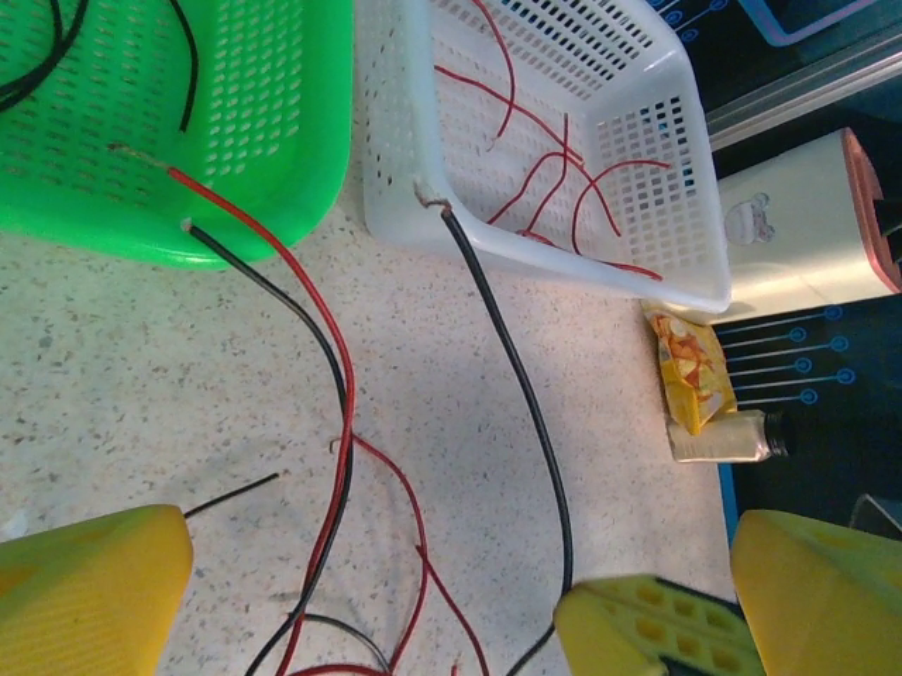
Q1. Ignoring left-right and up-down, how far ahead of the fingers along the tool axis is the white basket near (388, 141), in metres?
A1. 0.248 metres forward.

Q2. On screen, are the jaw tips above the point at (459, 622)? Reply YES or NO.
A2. YES.

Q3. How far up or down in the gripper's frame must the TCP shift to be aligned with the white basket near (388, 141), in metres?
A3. 0.032 metres up.

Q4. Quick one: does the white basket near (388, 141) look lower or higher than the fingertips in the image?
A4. Higher.

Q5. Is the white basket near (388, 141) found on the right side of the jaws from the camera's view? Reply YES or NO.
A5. NO

